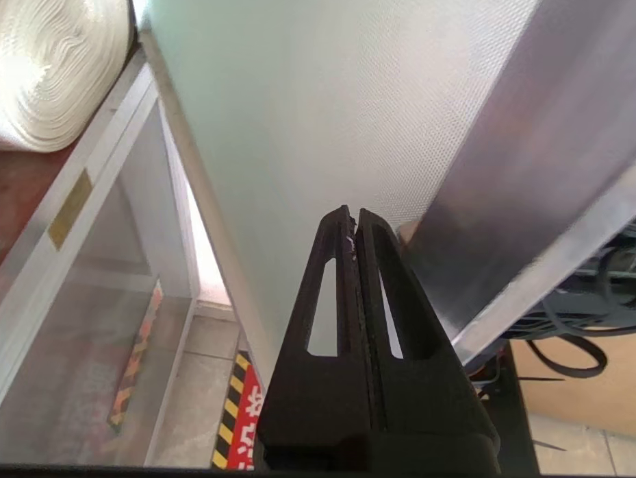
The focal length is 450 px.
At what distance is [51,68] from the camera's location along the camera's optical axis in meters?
0.47

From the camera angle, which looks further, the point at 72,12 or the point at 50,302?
the point at 72,12

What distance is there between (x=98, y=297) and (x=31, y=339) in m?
0.15

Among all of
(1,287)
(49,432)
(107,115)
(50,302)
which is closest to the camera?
(1,287)

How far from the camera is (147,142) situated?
674 mm

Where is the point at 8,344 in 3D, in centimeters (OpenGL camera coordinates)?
(-27.8, -9.5, -39.4)

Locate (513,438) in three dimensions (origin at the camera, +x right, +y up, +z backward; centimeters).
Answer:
(20.5, -20.8, -46.5)

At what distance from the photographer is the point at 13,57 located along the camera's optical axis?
1.350 ft

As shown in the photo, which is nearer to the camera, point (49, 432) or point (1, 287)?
point (1, 287)

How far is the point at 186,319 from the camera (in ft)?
3.99

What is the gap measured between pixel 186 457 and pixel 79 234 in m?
0.93

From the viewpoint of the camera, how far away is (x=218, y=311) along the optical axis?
1309 millimetres

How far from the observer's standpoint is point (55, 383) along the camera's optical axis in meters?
0.49

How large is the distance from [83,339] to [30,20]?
0.36m

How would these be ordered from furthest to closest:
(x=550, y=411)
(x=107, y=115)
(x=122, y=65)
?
(x=550, y=411)
(x=122, y=65)
(x=107, y=115)

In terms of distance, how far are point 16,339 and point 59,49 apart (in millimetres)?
308

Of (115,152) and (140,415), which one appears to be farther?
(140,415)

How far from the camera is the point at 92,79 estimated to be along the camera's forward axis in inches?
21.31

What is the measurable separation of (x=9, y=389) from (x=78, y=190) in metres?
0.21

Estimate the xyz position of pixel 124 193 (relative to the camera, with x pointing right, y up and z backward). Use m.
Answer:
(-0.266, 0.063, -0.611)

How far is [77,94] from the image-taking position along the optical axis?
1.703 ft

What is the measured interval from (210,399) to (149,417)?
333 mm

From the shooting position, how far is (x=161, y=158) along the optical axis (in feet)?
2.49
